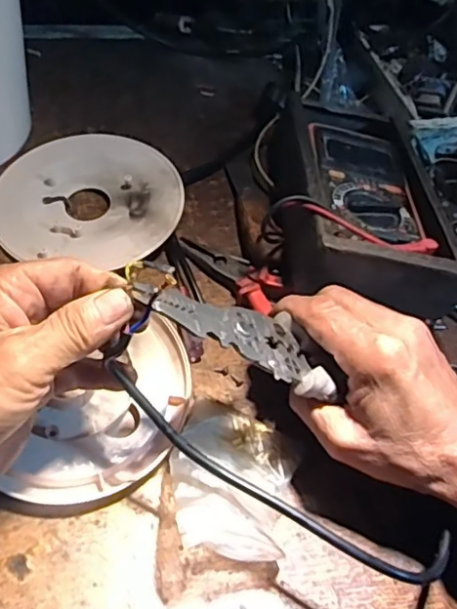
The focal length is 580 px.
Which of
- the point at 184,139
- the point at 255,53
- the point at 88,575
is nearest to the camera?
the point at 88,575

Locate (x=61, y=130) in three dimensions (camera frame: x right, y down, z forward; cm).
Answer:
(-15.0, -15.7, 50.2)

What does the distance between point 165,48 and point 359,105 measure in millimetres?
211

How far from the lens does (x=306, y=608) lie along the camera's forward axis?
12.97 inches

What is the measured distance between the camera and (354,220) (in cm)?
41.7

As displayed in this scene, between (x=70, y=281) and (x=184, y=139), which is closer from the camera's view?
(x=70, y=281)

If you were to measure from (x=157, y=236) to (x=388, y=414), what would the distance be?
20.5 centimetres

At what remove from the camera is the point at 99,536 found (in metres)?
0.323

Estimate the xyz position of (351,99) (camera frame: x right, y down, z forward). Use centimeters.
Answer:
(11.7, -20.0, 57.5)

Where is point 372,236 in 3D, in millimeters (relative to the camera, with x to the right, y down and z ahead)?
(91, -44, 388)

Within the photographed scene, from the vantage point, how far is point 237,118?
55.3 cm

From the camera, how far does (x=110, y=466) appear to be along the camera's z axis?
337mm

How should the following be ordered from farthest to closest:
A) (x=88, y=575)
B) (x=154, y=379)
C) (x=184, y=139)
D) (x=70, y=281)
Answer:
(x=184, y=139)
(x=154, y=379)
(x=88, y=575)
(x=70, y=281)

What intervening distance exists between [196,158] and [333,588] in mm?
343

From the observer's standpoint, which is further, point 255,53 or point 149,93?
point 255,53

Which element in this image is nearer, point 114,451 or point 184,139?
point 114,451

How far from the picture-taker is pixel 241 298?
422 mm

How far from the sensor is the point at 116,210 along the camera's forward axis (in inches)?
17.64

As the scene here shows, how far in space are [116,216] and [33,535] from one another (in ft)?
0.770

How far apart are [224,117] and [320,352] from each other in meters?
0.303

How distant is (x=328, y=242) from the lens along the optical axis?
0.371m

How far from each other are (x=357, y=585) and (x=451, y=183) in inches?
13.83

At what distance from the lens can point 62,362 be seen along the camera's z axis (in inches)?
10.10
